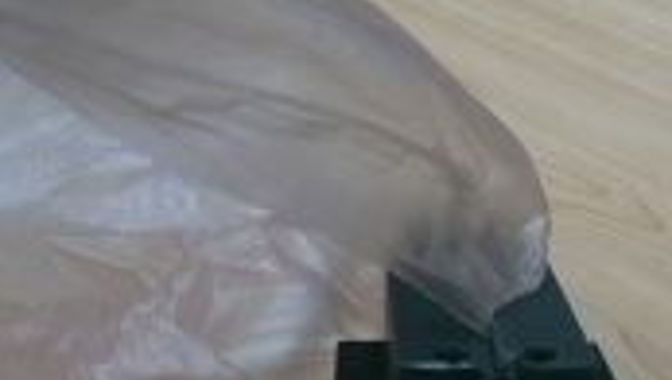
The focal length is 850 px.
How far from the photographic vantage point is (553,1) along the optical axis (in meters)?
0.415

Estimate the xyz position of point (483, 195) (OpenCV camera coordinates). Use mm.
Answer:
(24, 1, 133)

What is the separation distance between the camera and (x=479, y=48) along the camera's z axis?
395 millimetres

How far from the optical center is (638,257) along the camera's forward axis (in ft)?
0.968

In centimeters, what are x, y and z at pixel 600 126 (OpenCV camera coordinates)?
(11.0, -2.7, 34.7)

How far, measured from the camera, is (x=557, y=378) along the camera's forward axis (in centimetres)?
7.8

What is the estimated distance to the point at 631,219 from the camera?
30.8 cm

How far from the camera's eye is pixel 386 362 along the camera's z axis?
88 mm

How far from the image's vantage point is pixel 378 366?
0.090m

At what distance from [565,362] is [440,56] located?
327 mm

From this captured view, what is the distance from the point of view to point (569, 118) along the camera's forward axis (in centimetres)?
35.4

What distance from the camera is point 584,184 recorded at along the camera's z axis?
32.4cm

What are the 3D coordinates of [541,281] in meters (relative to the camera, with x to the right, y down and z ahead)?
(0.025, 0.011, 0.102)
